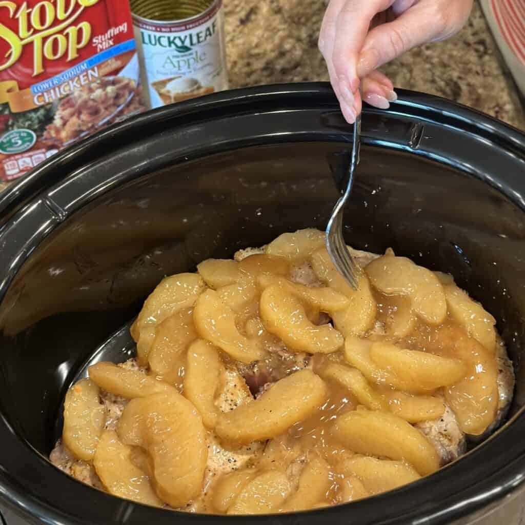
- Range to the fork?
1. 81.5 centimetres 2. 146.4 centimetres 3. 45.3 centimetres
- 1
